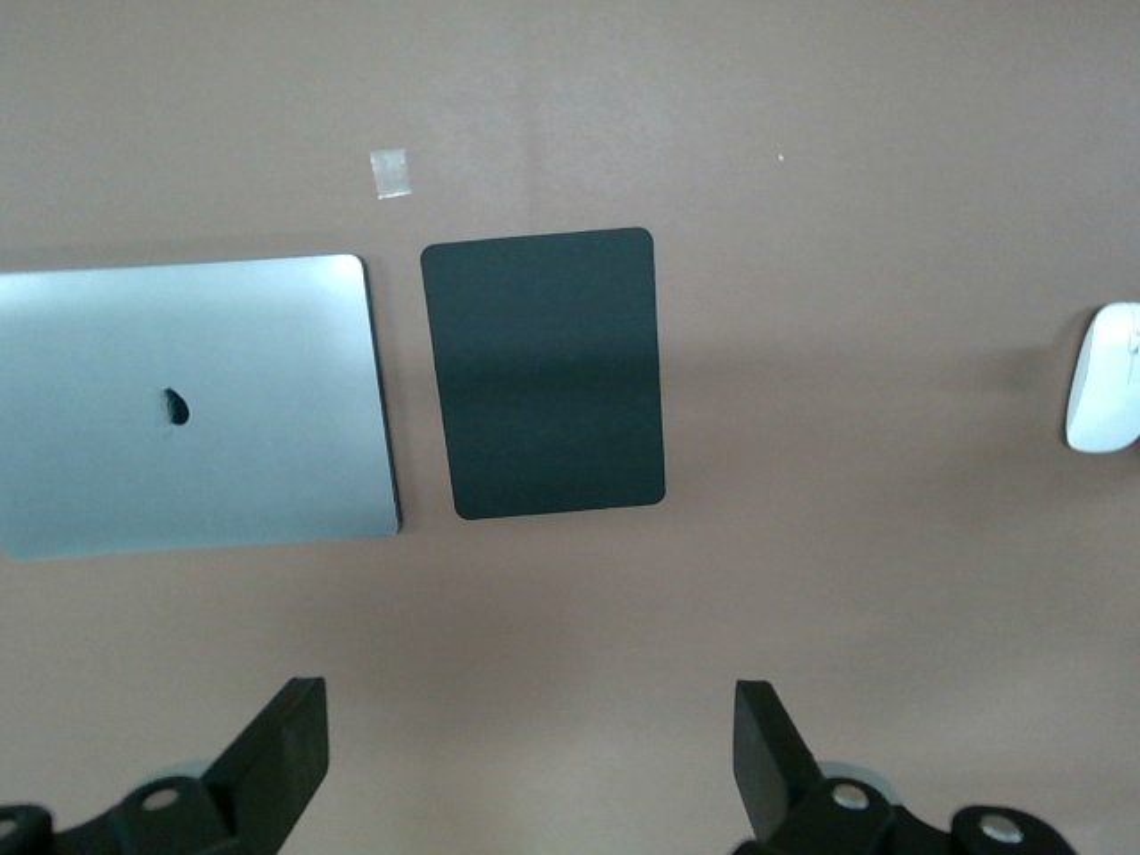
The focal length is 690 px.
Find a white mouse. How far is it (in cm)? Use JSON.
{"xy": [1101, 423], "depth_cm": 51.6}
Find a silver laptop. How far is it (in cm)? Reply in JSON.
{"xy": [191, 405], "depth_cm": 49.6}
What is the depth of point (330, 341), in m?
0.486
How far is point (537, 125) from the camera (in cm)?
46.0
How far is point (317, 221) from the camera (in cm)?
47.3
